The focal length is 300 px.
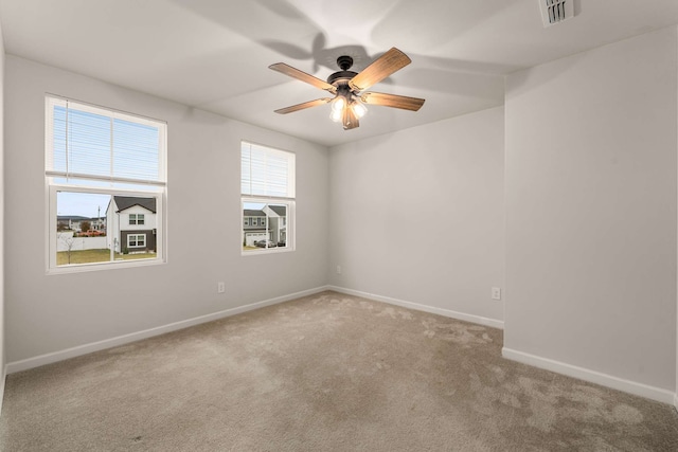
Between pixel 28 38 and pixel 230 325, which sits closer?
pixel 28 38

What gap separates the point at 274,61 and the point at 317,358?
2.56m

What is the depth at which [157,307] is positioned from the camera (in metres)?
3.21

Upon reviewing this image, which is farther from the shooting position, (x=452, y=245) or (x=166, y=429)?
(x=452, y=245)

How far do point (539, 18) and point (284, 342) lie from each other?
130 inches

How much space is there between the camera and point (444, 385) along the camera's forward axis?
225cm

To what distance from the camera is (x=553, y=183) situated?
2.46 m

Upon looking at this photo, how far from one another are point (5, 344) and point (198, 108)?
2.75 m

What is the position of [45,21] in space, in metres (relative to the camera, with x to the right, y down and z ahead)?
(-1.96, -1.36, 2.00)

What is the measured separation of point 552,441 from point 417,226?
275cm

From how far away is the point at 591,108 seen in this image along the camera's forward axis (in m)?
2.30

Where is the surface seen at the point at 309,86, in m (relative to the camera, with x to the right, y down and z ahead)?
(-0.28, -1.34, 2.88)

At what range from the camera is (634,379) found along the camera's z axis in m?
2.16

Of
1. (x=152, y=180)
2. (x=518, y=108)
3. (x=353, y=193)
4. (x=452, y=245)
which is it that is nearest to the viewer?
(x=518, y=108)

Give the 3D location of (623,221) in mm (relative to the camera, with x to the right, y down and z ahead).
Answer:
(2071, -31, 2189)

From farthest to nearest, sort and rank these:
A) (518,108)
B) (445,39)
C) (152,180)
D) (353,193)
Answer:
(353,193), (152,180), (518,108), (445,39)

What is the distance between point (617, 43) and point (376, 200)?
9.72ft

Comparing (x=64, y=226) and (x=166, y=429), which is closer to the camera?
(x=166, y=429)

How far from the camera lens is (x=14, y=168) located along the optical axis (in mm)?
2408

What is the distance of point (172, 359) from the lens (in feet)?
8.69

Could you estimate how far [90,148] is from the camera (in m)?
2.81

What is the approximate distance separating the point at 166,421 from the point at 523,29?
3.45 m

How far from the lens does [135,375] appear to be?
2.38m
